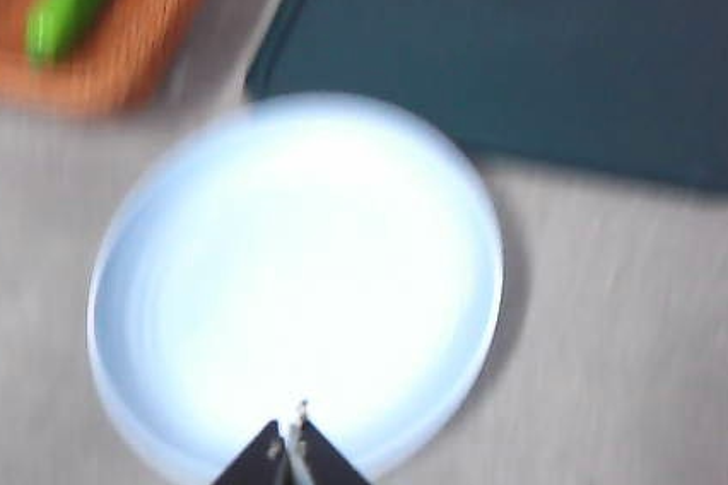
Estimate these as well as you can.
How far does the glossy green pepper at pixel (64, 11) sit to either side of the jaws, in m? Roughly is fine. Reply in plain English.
Taken left-right from the claw, the glossy green pepper at pixel (64, 11) is located 0.13 m left.
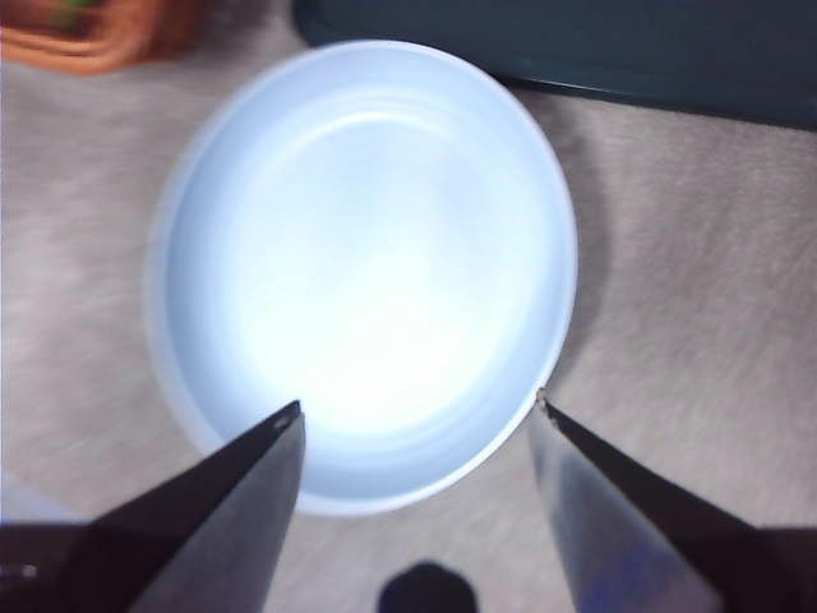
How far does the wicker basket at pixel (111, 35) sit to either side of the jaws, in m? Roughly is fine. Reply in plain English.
Taken left-right from the claw, the wicker basket at pixel (111, 35) is located 0.14 m left.
